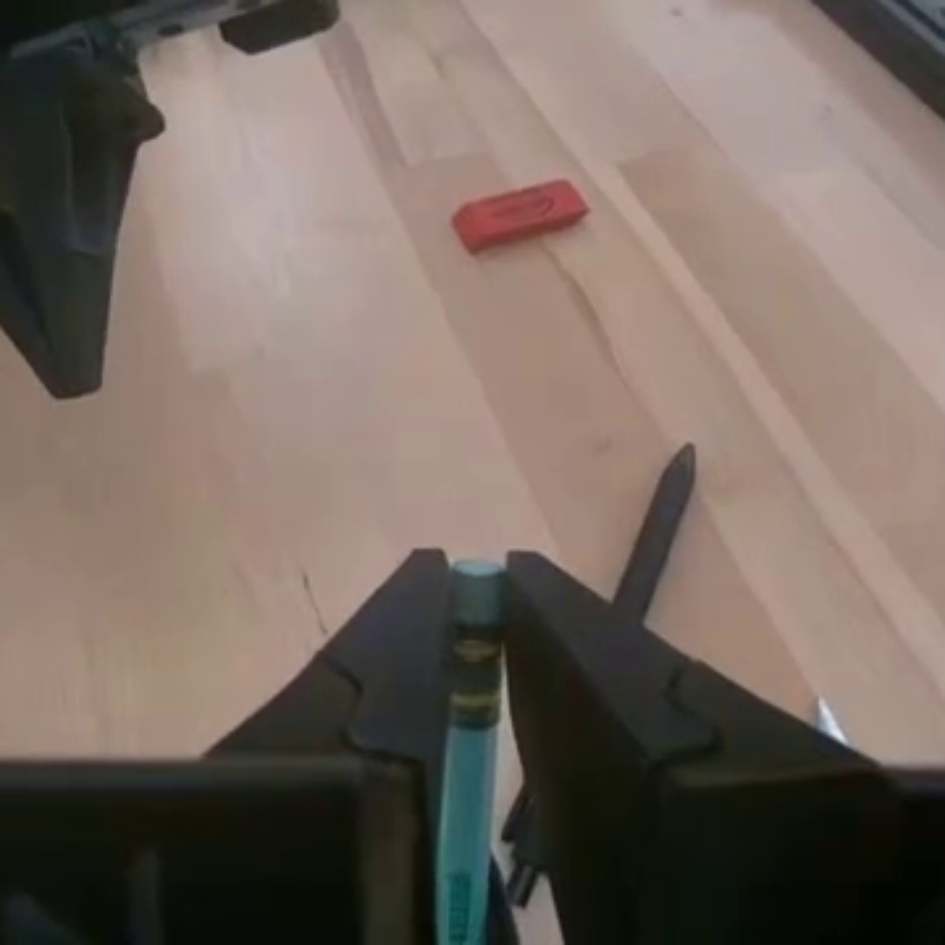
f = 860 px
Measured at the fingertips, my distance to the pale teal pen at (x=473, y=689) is 0.9 cm.
